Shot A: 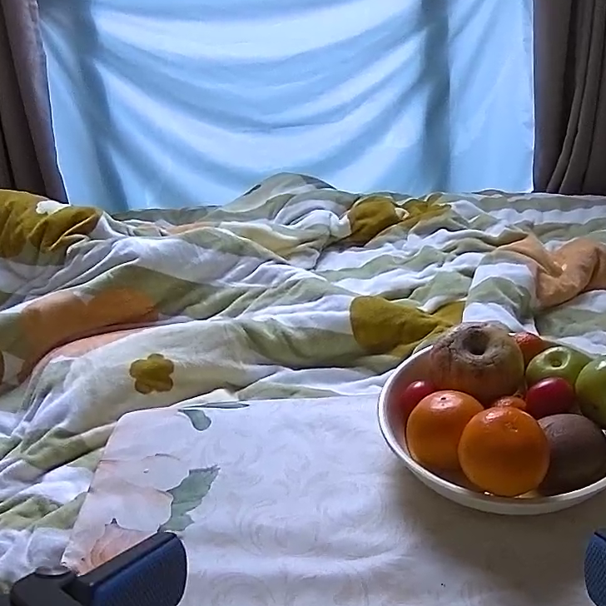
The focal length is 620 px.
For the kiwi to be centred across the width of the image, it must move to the left.
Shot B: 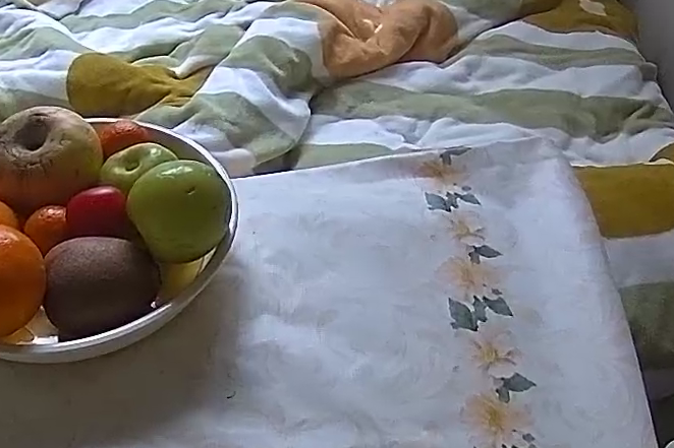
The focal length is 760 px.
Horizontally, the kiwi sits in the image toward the left.
